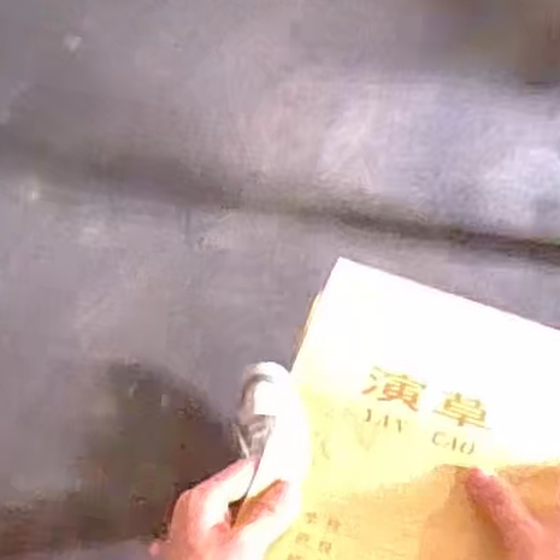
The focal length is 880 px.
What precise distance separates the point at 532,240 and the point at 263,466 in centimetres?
96.9

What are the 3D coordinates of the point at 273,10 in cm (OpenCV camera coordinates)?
(-1.0, -41.4, 145.3)

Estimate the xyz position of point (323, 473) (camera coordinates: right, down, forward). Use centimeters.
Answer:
(2.8, 12.3, 54.6)

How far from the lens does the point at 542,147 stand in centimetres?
142.6

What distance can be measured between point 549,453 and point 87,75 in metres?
1.08

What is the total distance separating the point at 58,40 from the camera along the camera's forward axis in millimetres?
1421

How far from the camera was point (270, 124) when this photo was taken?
56.67 inches

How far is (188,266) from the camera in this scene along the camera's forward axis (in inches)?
56.33

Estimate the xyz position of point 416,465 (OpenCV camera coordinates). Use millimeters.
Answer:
(86, 118, 548)

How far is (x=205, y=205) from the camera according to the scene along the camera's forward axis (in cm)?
144.6

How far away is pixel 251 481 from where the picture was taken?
540mm

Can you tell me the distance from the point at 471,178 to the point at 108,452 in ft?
2.38

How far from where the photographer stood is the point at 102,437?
4.643ft

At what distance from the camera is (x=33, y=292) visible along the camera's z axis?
1.43 m

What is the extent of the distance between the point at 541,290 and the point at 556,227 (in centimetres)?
10.2

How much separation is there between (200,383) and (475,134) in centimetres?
58.9

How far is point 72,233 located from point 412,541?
3.360 feet

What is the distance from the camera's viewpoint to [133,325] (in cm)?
143.3
